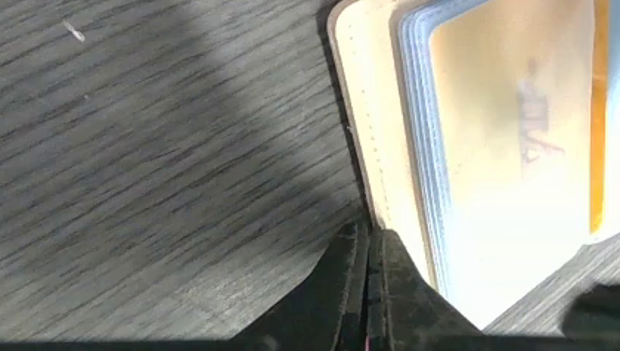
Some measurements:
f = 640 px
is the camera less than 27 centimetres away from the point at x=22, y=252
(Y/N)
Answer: Y.
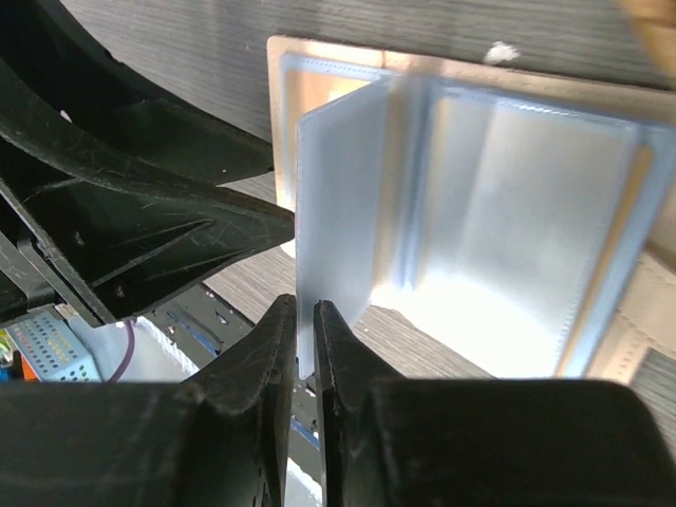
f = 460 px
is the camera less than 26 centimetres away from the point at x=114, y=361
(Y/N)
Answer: N.
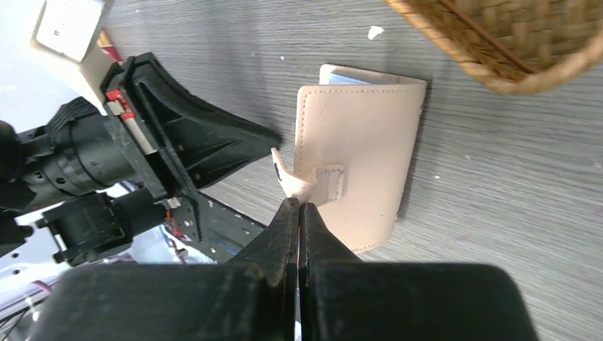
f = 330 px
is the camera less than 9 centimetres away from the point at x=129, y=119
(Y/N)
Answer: N.
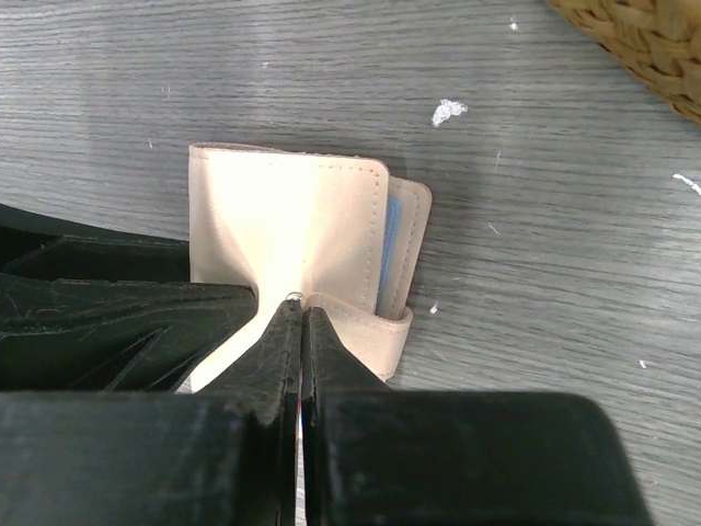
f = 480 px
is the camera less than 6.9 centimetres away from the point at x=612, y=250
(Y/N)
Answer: N.
